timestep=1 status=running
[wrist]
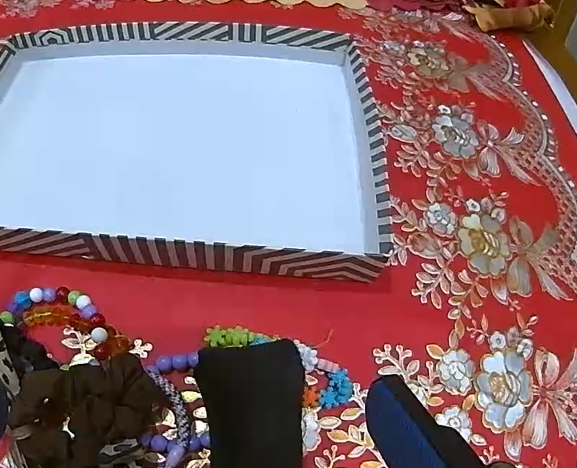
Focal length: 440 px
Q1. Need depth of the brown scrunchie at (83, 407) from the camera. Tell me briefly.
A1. Its depth is about 19 centimetres.

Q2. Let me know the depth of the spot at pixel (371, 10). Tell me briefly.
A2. 48 centimetres.

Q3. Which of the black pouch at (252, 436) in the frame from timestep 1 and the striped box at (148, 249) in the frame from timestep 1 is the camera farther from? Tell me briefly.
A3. The farther one is the striped box.

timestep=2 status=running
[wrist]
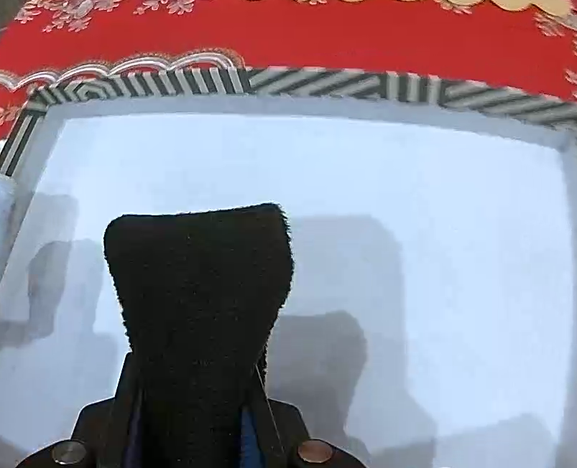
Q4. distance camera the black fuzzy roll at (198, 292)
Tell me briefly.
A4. 10 centimetres.

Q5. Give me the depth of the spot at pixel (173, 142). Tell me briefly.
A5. Depth: 25 centimetres.

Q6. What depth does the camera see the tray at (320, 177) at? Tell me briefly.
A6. 22 centimetres.

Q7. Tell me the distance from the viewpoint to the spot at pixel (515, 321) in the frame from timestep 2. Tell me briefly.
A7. 18 centimetres from the camera.

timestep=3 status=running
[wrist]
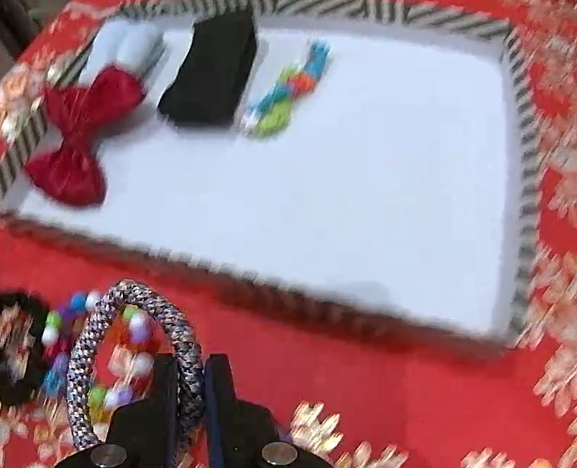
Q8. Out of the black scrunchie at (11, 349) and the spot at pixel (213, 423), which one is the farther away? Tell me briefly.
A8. It's the black scrunchie at (11, 349).

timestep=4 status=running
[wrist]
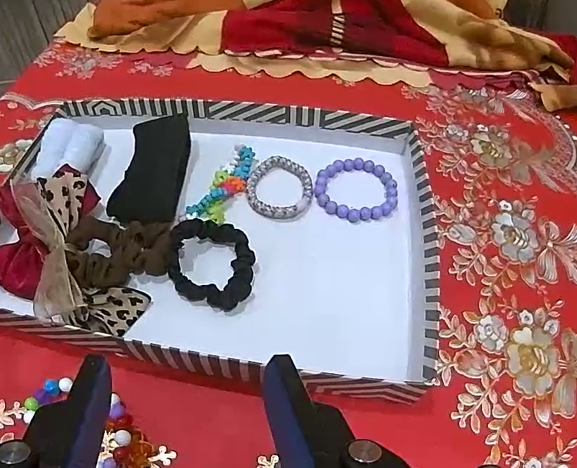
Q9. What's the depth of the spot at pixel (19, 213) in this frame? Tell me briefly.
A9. Roughly 27 centimetres.

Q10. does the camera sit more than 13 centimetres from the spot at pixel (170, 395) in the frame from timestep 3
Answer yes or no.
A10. No.

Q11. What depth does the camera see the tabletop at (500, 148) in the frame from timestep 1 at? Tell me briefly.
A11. Around 37 centimetres.

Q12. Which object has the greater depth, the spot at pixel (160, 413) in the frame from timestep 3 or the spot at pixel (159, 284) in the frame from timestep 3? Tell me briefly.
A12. That would be the spot at pixel (159, 284) in the frame from timestep 3.

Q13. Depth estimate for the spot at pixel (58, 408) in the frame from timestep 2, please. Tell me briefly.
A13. It's roughly 19 centimetres from the lens.

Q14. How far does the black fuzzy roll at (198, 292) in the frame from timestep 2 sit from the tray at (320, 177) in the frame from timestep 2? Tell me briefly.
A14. About 14 centimetres.

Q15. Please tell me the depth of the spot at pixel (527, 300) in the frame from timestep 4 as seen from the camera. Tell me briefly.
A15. The spot at pixel (527, 300) in the frame from timestep 4 sits about 30 centimetres away.

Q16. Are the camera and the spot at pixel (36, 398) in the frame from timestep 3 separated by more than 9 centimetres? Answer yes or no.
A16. Yes.

